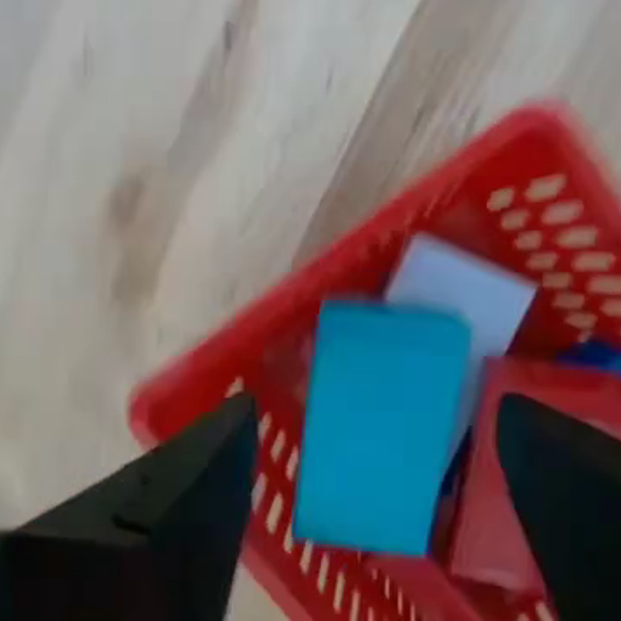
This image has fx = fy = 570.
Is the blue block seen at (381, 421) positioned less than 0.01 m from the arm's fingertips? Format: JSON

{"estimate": false}

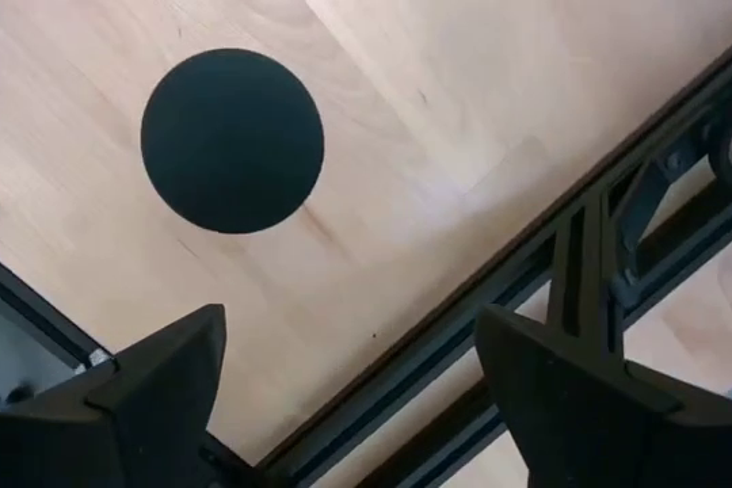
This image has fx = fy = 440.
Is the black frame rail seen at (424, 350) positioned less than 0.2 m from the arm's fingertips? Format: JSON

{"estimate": true}

